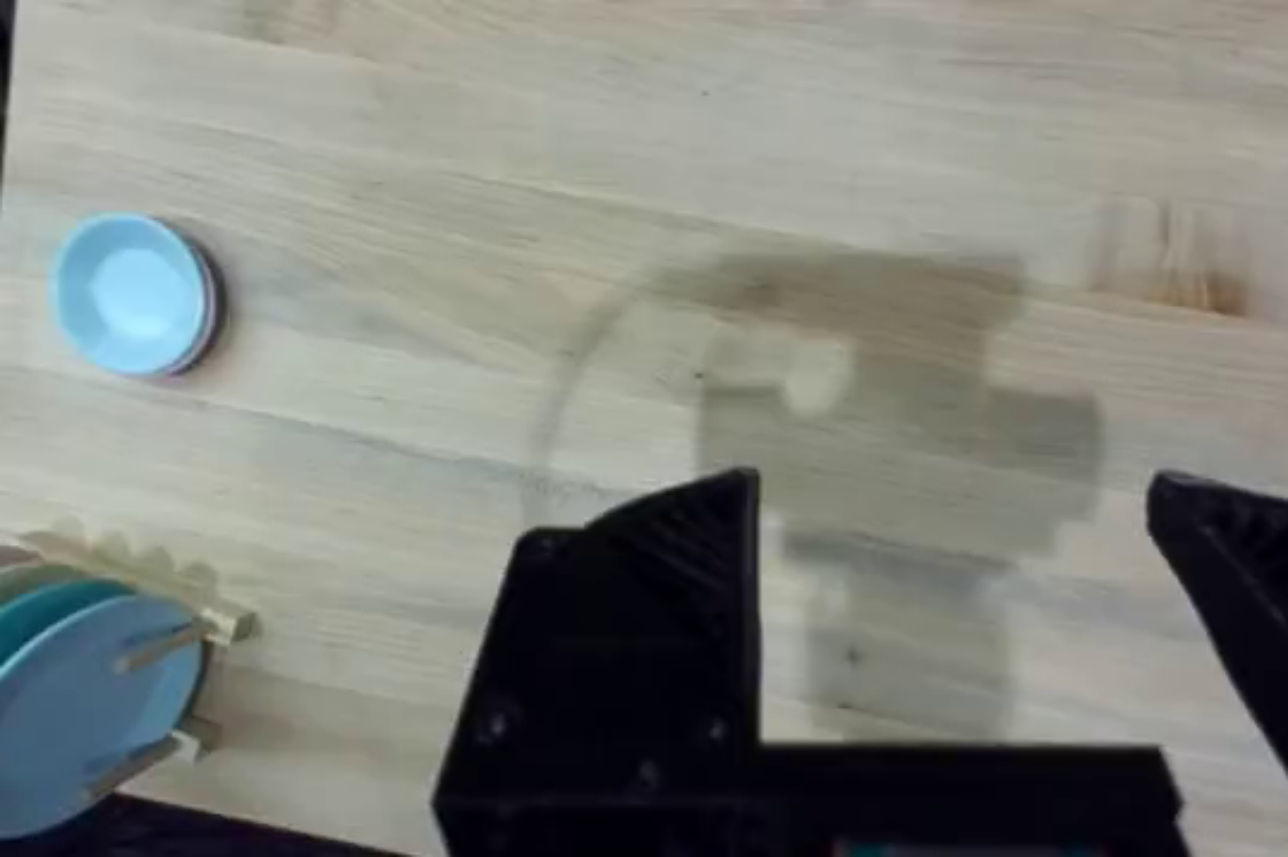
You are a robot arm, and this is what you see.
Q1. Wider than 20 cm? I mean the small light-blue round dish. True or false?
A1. False.

